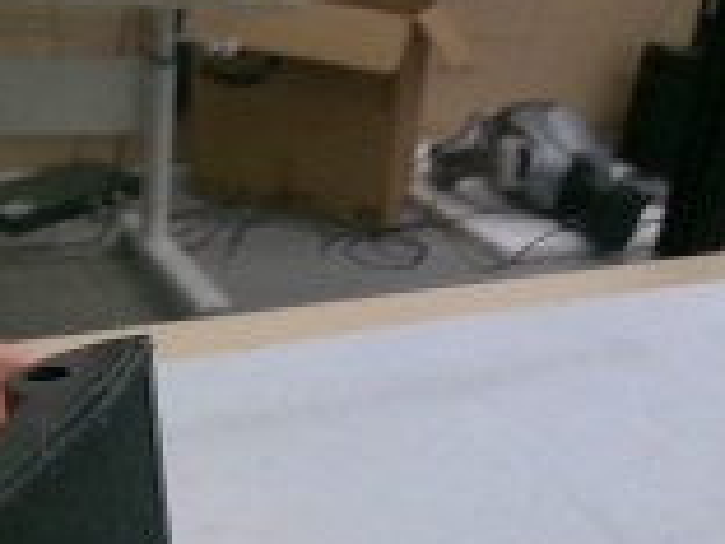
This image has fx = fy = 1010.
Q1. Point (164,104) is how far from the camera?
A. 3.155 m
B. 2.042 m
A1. B.

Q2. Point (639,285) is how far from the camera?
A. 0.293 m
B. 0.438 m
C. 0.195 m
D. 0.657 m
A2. D.

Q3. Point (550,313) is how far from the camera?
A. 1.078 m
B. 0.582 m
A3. B.

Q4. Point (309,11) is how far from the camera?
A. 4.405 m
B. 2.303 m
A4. B.

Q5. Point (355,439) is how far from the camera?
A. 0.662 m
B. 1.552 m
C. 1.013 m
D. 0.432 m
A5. D.

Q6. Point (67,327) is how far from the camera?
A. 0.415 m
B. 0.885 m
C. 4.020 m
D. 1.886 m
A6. D.

